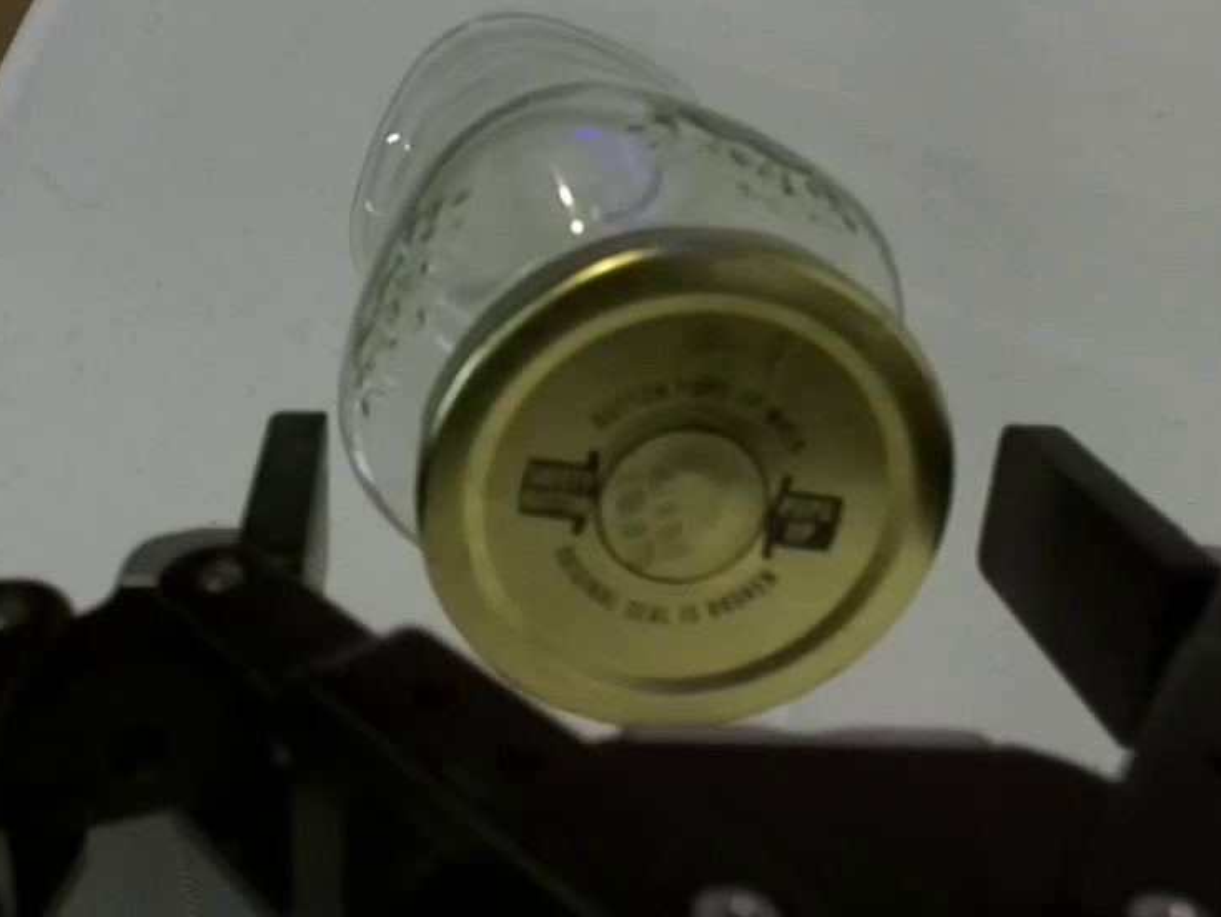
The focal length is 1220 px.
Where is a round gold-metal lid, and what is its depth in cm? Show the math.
Position in the image: (689, 448)
Edge pixels: (421, 476), (950, 476)
Span in pixels = 950 - 421 = 529 px
Physical span ~ 6.2 cm
Depth = focal length * physical span / span in pixels = 1220 * 6.2 / 529 = 14.3 cm
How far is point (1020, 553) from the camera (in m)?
0.153
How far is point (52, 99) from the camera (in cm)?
31.0
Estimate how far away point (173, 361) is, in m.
0.334
